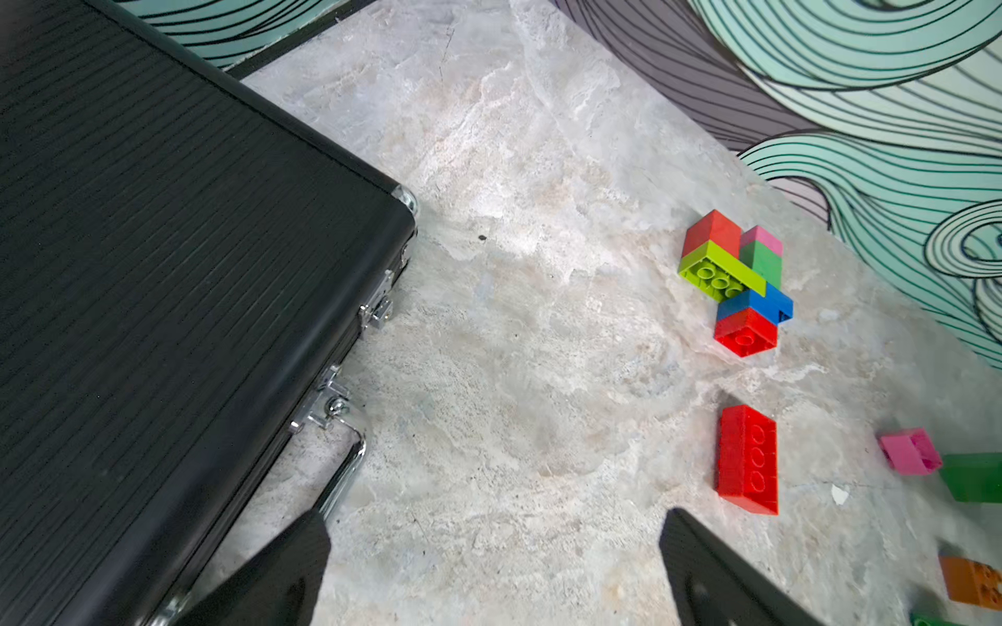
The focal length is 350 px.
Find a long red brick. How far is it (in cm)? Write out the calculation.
Position in the image: (749, 460)
Edges: (716, 460), (777, 460)
Size in pixels = 777 - 716 = 61 px
Real size ≈ 4.4 cm
Distance from the camera = focal length * real size / size in pixels = 350 * 4.4 / 61 = 25.2 cm
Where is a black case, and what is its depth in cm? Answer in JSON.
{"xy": [163, 272], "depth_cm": 13.3}
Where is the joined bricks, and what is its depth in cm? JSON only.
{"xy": [734, 281], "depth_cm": 31.2}
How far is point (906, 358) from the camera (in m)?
0.415
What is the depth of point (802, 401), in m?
0.329
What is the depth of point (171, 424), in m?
0.118
